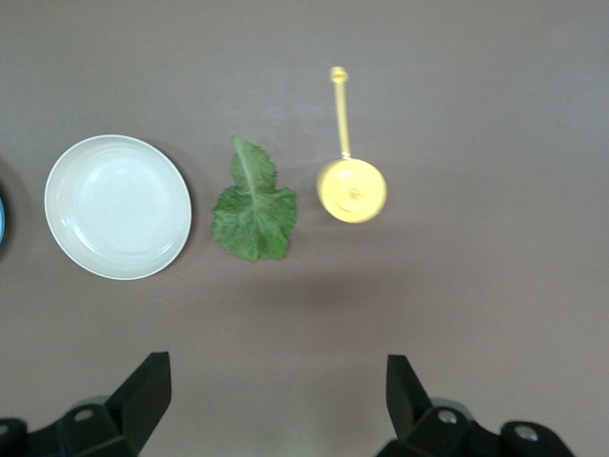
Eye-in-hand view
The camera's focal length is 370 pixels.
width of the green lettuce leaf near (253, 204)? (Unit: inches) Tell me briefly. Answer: The green lettuce leaf near (253, 204) measures 4 in across.
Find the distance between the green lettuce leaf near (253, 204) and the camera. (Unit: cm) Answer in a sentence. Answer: Seen from the camera, the green lettuce leaf near (253, 204) lies at a depth of 50 cm.
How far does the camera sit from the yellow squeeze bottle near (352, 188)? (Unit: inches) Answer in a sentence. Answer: Along the camera's viewing axis, the yellow squeeze bottle near (352, 188) is 15 in out.
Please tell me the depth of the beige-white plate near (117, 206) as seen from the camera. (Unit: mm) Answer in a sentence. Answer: The distance between the lens and the beige-white plate near (117, 206) is 513 mm.
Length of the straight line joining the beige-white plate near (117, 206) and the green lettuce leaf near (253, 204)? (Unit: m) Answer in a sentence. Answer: A straight line from the beige-white plate near (117, 206) to the green lettuce leaf near (253, 204) would be 0.19 m long.
